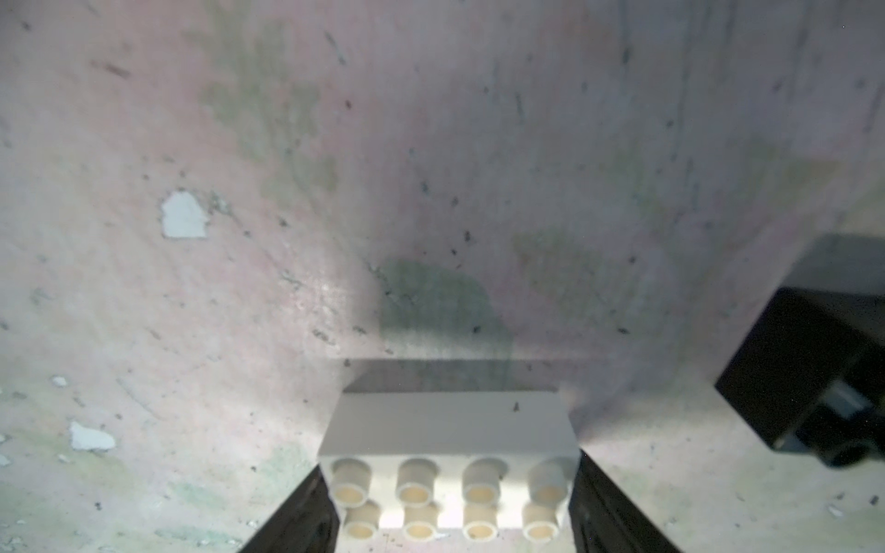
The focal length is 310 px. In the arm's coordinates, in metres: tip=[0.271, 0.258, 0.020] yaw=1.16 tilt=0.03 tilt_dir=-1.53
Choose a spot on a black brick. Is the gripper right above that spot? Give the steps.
Black brick: at (813, 382)
Spot straight below the gripper: (449, 462)
Gap right in the picture ≈ 0.079 m
Gap up in the picture ≈ 0.041 m
Picture right, in the arm's axes = (cos(yaw), sin(yaw)) = (cos(1.16), sin(1.16)) = (0.399, 0.917)
Picture up, in the arm's axes = (-sin(yaw), cos(yaw)) = (-0.917, 0.399)
Move = gap right × picture right + gap up × picture up = 0.079 × (0.399, 0.917) + 0.041 × (-0.917, 0.399) = (-0.006, 0.089) m
New position = tip + move = (0.271, 0.258) + (-0.006, 0.089) = (0.265, 0.347) m
Length of the move = √((-0.006)² + 0.089²) = 0.089 m
Lined up (within 0.02 m)? 0.089 ≥ 0.02, so no
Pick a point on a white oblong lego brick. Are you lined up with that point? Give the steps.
White oblong lego brick: at (449, 431)
Spot straight below the gripper: (449, 462)
Gap right in the picture ≈ 0.001 m
Gap up in the picture ≈ 0.021 m
Picture right, in the arm's axes = (cos(yaw), sin(yaw)) = (cos(1.16), sin(1.16)) = (0.399, 0.917)
Picture up, in the arm's axes = (-sin(yaw), cos(yaw)) = (-0.917, 0.399)
Move = gap right × picture right + gap up × picture up = 0.001 × (0.399, 0.917) + 0.021 × (-0.917, 0.399) = (-0.019, 0.009) m
New position = tip + move = (0.271, 0.258) + (-0.019, 0.009) = (0.252, 0.267) m
Length of the move = √((-0.019)² + 0.009²) = 0.021 m
Lined up (within 0.02 m)? 0.021 ≥ 0.02, so no
